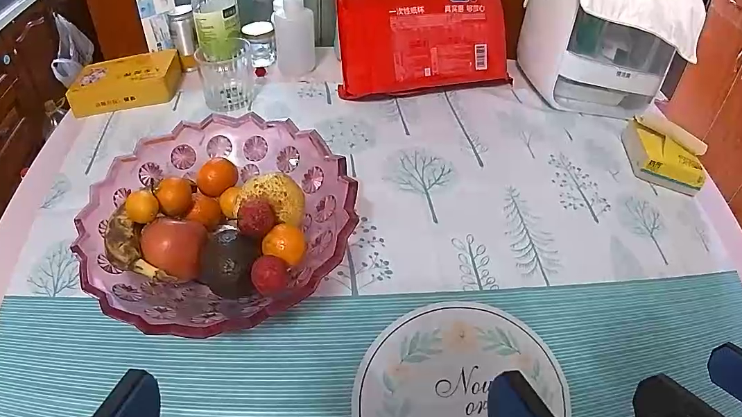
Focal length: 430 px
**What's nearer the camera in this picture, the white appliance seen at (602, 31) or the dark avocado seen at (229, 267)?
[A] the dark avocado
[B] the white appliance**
[A] the dark avocado

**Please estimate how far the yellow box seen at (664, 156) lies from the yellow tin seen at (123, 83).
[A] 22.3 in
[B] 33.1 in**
[B] 33.1 in

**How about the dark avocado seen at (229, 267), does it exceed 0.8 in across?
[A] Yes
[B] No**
[A] Yes

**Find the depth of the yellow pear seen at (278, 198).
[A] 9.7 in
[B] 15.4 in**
[B] 15.4 in

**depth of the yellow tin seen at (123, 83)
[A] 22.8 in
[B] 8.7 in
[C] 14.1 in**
[A] 22.8 in

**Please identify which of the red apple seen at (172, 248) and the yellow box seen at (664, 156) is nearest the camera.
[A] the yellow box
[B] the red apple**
[B] the red apple

